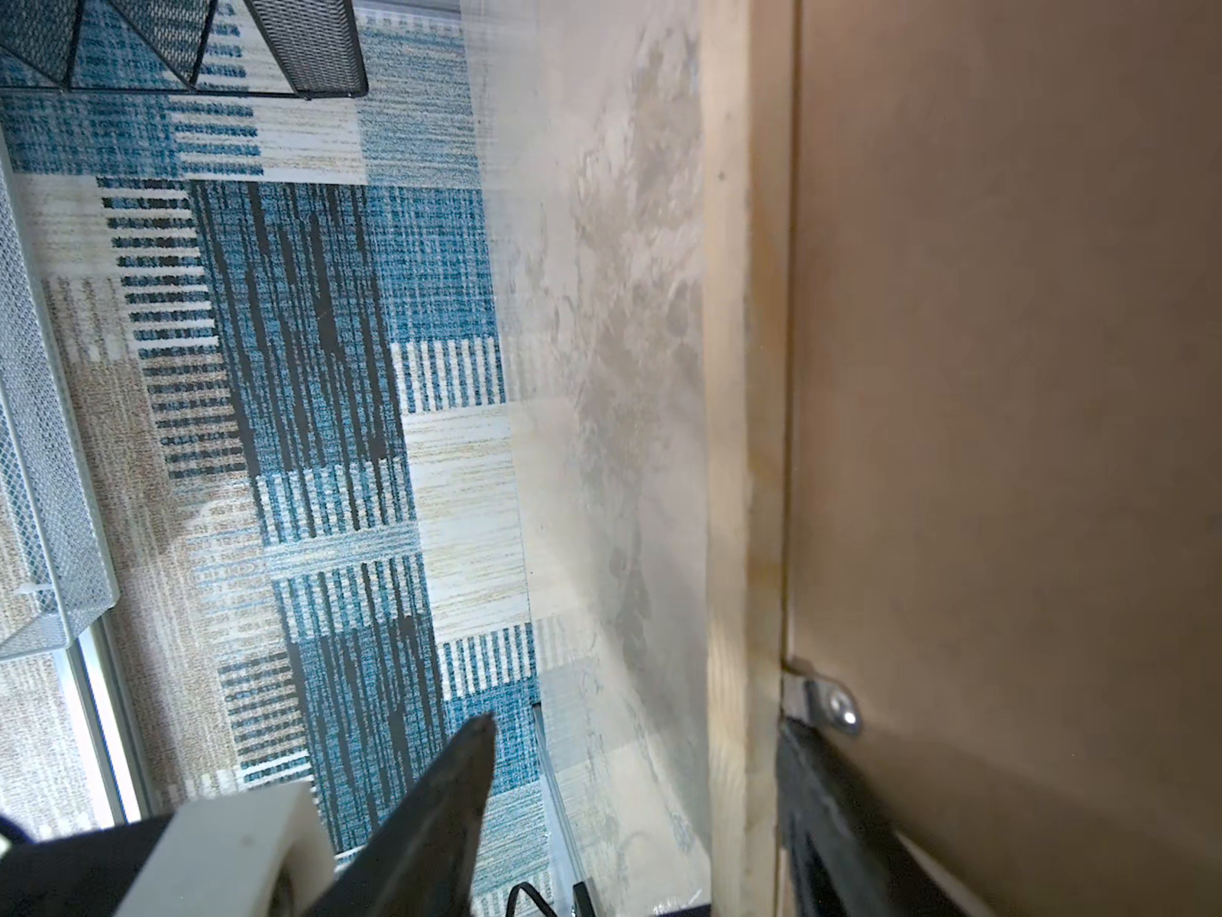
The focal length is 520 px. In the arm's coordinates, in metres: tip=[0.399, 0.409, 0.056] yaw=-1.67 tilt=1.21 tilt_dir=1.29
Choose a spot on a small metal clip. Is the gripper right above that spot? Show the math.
Small metal clip: at (830, 704)
Going straight down, the gripper lands at: (728, 713)
Error right in the picture: about 0.017 m
Error up in the picture: about 0.013 m
Picture right, in the arm's axes = (cos(yaw), sin(yaw)) = (cos(-1.67), sin(-1.67)) = (-0.099, -0.995)
Picture up, in the arm's axes = (-sin(yaw), cos(yaw)) = (0.995, -0.099)
Move = error right * picture right + error up * picture up = 0.017 * (-0.099, -0.995) + 0.013 * (0.995, -0.099) = (0.011, -0.018) m
New position = tip + move = (0.399, 0.409) + (0.011, -0.018) = (0.410, 0.391) m
Length of the move = sqrt(0.011^2 + (-0.018)^2) = 0.021 m
Lined up (within 0.02 m)? 0.021 >= 0.02, so no
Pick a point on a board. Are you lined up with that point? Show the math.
Board: at (1100, 397)
Going straight down, the gripper lands at: (728, 713)
Error right in the picture: about 0.044 m
Error up in the picture: about 0.067 m
Picture right, in the arm's axes = (cos(yaw), sin(yaw)) = (cos(-1.67), sin(-1.67)) = (-0.099, -0.995)
Picture up, in the arm's axes = (-sin(yaw), cos(yaw)) = (0.995, -0.099)
Move = error right * picture right + error up * picture up = 0.044 * (-0.099, -0.995) + 0.067 * (0.995, -0.099) = (0.062, -0.050) m
New position = tip + move = (0.399, 0.409) + (0.062, -0.050) = (0.461, 0.359) m
Length of the move = sqrt(0.062^2 + (-0.050)^2) = 0.080 m
Lined up (within 0.02 m)? 0.080 >= 0.02, so no
